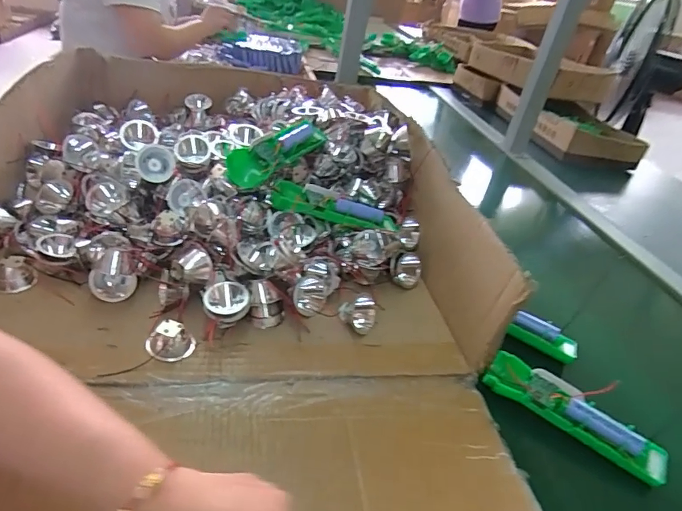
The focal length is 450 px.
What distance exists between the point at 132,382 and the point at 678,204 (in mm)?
1091

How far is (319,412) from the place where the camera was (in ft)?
1.32

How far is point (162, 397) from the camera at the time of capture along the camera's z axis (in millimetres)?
377

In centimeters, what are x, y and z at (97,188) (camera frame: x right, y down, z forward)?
(-25.8, -7.1, 46.3)

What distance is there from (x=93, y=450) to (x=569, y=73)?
3.652 feet

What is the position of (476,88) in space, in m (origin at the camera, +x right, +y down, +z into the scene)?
(0.356, -0.445, 1.237)

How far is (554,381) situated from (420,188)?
26.3 cm

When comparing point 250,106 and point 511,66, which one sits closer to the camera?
point 250,106

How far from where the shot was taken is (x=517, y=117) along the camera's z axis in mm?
992

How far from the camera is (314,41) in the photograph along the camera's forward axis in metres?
1.32

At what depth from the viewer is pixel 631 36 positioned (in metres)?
1.19

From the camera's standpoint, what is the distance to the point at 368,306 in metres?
0.48

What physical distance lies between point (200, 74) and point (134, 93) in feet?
0.34

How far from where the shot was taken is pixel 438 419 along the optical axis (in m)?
0.42

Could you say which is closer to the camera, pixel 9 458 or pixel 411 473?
pixel 9 458

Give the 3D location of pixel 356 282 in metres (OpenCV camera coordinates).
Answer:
(0.017, 0.032, 0.537)

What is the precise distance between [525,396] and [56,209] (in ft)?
1.67

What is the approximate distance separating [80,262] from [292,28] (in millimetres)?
1131

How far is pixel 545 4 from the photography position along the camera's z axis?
2.45 meters

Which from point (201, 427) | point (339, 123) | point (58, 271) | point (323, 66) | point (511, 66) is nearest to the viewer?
point (201, 427)

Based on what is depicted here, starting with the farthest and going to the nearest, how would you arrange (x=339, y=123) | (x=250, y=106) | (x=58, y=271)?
(x=250, y=106), (x=339, y=123), (x=58, y=271)

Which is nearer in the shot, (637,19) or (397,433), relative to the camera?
(397,433)

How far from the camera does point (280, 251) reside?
0.46 meters
